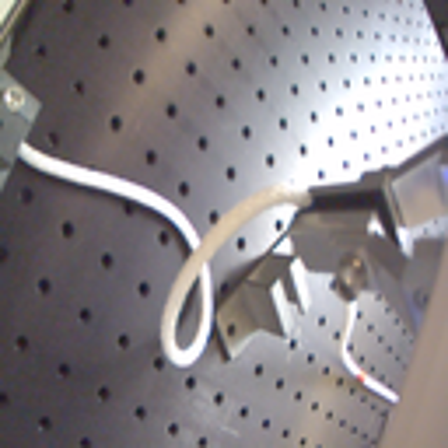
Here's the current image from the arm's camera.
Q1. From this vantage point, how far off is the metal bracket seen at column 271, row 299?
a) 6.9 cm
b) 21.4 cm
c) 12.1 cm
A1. b

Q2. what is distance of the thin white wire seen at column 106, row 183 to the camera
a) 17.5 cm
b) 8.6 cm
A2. a

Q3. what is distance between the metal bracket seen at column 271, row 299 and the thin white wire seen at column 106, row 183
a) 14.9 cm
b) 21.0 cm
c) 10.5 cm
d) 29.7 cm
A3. c

